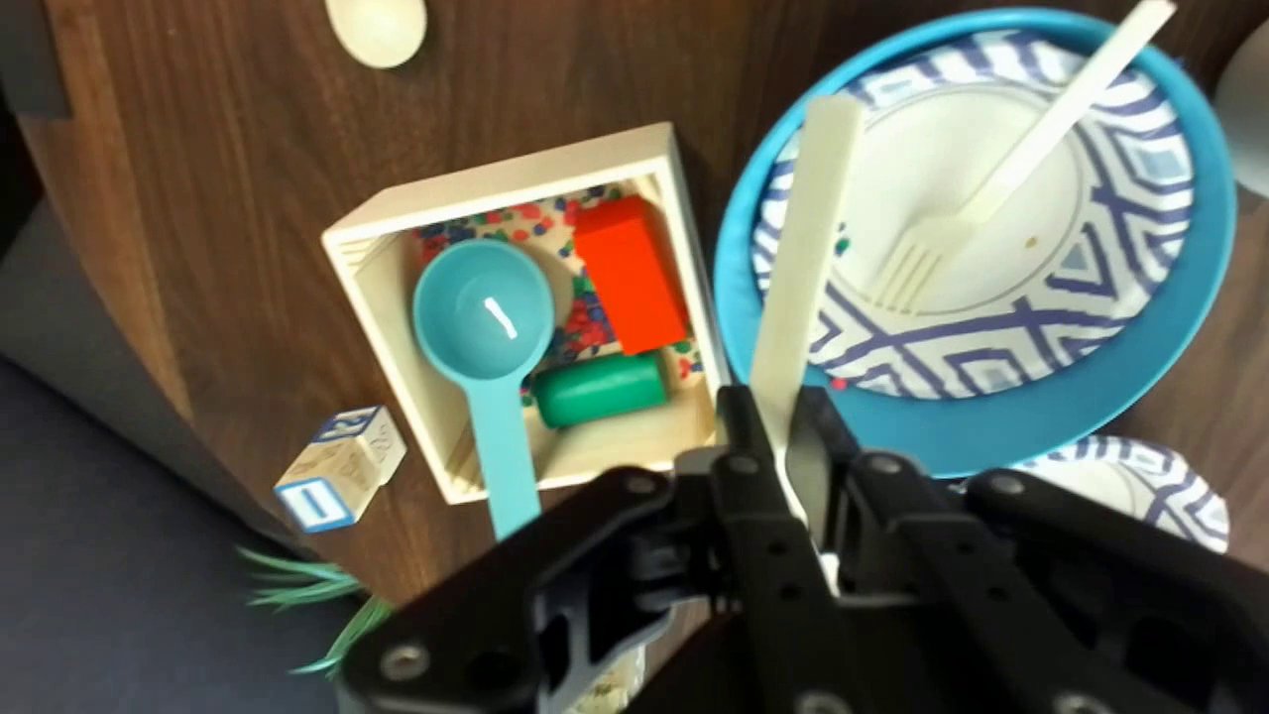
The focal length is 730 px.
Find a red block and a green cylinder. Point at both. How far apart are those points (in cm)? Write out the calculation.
Red block: at (619, 234), depth ≈ 28.5 cm
Green cylinder: at (601, 388), depth ≈ 33.2 cm
Gap in the image plane ≈ 6.3 cm
Depth gap = 33.2 - 28.5 = 4.7 cm
Total distance = sqrt(gap in the image plane^2 + depth gap^2) = sqrt(6.3^2 + 4.7^2) = 7.9 cm
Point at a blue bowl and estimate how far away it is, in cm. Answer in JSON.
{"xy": [963, 434], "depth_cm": 30.3}
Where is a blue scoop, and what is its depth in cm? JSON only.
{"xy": [482, 294], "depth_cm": 31.7}
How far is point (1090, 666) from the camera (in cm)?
7.4
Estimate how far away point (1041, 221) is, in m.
0.286
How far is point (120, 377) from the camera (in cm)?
117.2
